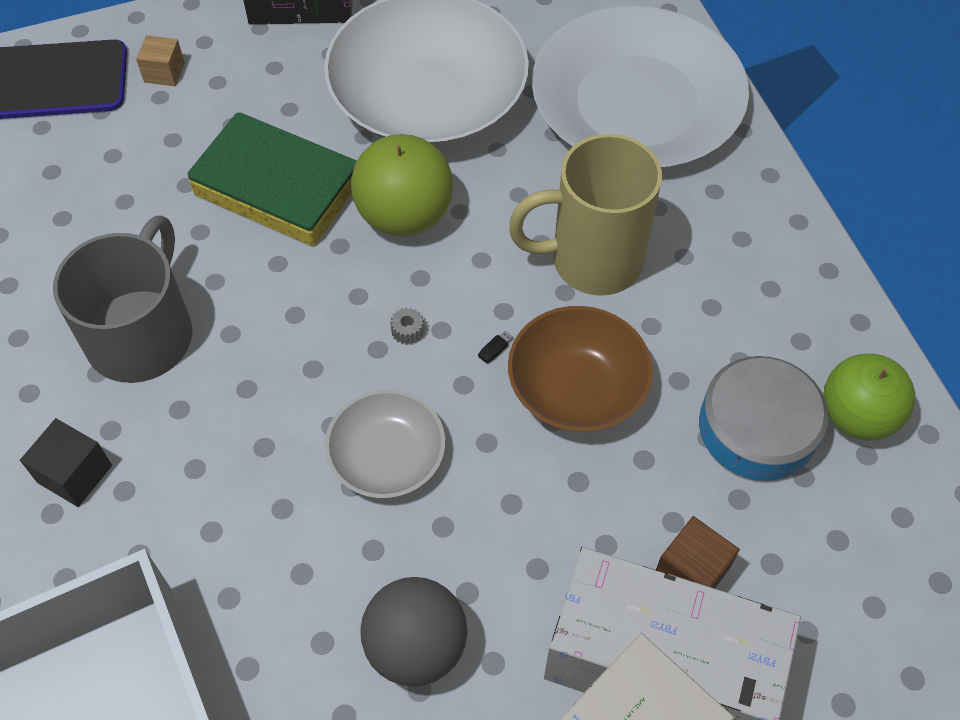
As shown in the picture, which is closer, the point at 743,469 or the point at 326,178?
the point at 743,469

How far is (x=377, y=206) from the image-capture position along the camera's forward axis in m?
0.887

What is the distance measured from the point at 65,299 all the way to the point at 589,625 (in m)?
0.430

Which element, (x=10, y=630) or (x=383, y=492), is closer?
(x=10, y=630)

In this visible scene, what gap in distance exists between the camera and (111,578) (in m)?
0.728

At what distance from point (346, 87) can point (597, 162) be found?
0.792 ft

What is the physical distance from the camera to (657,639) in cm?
70.5

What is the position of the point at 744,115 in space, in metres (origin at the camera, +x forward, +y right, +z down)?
(1.001, 0.222, -0.206)

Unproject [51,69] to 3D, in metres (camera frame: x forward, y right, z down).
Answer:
(1.014, -0.365, -0.248)

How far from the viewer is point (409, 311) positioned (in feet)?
2.906

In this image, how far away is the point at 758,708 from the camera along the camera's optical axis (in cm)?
68.5

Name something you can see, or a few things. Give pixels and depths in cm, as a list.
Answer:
- bowl (426, 68): 102.2 cm
- cube (160, 60): 99.3 cm

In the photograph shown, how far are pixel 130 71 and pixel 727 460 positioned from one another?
23.77 inches

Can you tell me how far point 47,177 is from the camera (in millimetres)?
966

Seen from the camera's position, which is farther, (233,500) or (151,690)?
(233,500)

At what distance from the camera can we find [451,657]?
2.372 feet

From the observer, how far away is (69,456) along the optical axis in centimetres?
80.0

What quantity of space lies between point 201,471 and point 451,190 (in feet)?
0.921
